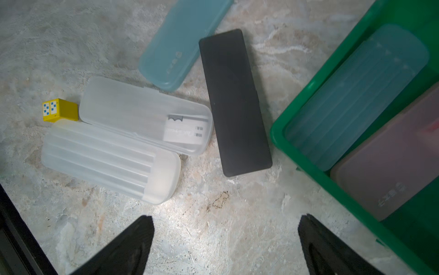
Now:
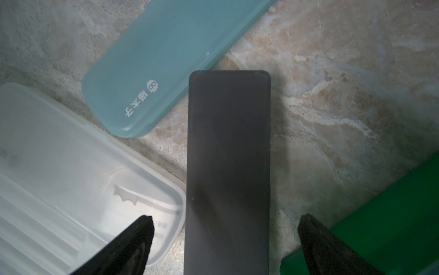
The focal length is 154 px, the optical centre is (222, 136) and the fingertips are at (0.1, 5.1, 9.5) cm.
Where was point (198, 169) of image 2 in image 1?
[214, 88]
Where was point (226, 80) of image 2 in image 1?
[218, 39]
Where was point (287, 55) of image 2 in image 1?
[250, 22]
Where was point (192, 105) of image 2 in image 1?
[203, 57]
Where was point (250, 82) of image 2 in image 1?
[231, 35]
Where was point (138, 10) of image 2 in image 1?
[160, 22]
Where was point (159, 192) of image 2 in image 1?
[194, 111]
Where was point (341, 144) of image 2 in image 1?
[293, 60]
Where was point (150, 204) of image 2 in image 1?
[190, 118]
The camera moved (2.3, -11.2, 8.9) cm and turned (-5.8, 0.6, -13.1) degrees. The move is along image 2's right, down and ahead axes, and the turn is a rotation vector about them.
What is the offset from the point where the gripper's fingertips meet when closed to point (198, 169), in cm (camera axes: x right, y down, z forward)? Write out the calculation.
Same point in image 1: (214, 88)
Lens distortion: small, but non-square pixels can throw off triangulation
Depth ≈ 12.2 cm
Right of the camera = (x - centre x) × depth / focal length = (198 - 222) × 12.2 / 154 = -1.9 cm
Down from the camera = (y - centre y) × depth / focal length = (169 - 136) × 12.2 / 154 = 2.6 cm
From the fingertips = (right, down, depth) - fingertips = (-1.9, 2.6, 12.2) - (0.1, 5.1, 9.5) = (-2.0, -2.5, 2.7) cm
Would the fingertips close on that exact spot? no
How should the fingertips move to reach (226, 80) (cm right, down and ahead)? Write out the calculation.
Same point in image 1: (218, 39)
Lens distortion: small, but non-square pixels can throw off triangulation
Depth ≈ 12.1 cm
Right of the camera ≈ 0.3 cm
Down from the camera ≈ -4.1 cm
From the fingertips = (right, down, depth) - fingertips = (0.3, -4.1, 12.1) - (0.1, 5.1, 9.5) = (0.2, -9.2, 2.6) cm
Would the fingertips close on that exact spot? no
